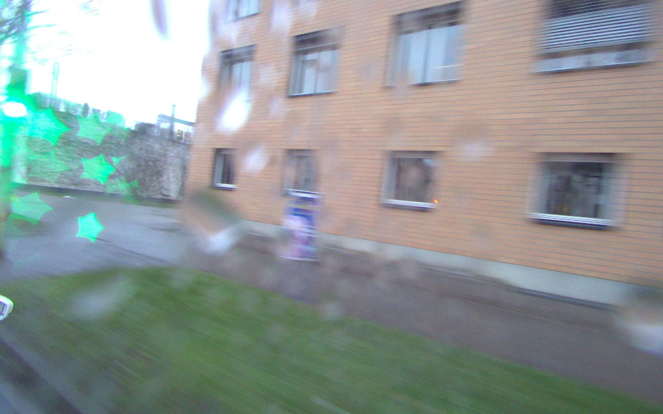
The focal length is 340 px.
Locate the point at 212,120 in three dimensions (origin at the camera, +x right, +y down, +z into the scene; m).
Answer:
(-4.83, -3.68, 13.69)

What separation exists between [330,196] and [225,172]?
5832 millimetres

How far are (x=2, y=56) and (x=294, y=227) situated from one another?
230 inches

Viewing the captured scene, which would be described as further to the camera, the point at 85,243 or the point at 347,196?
the point at 347,196

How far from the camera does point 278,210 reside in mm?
11683

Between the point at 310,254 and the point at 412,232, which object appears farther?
the point at 412,232

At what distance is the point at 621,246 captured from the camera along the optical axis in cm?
690

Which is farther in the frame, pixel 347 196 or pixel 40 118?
pixel 40 118

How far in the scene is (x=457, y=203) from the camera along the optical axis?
8599 mm

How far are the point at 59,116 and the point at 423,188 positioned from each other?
87.8 feet

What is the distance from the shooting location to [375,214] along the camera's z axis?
9.79 m

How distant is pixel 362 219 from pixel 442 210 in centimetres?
231

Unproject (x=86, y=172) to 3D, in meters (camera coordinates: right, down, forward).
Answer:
(-19.33, -3.32, 26.74)

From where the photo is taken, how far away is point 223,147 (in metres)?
13.3

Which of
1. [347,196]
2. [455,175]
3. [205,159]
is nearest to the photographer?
[455,175]

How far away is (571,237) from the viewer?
734 centimetres

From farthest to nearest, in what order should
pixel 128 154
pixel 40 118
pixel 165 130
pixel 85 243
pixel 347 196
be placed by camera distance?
pixel 165 130 > pixel 128 154 > pixel 40 118 > pixel 347 196 > pixel 85 243

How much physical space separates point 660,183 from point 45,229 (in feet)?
44.7

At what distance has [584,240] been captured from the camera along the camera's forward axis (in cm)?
722

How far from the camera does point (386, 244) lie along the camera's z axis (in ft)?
31.4

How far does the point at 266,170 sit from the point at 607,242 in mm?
9684

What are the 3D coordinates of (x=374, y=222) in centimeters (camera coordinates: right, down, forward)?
(119, 16, 980)

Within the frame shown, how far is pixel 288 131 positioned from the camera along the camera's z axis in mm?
11599
